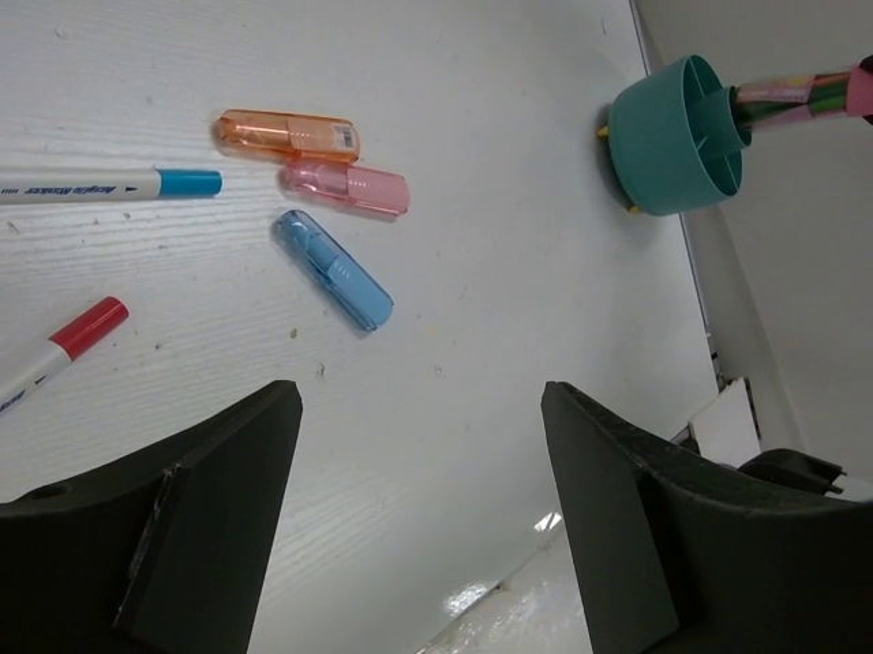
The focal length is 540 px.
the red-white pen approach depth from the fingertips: 0.052 m
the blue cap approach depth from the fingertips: 0.141 m
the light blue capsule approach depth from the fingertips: 0.140 m
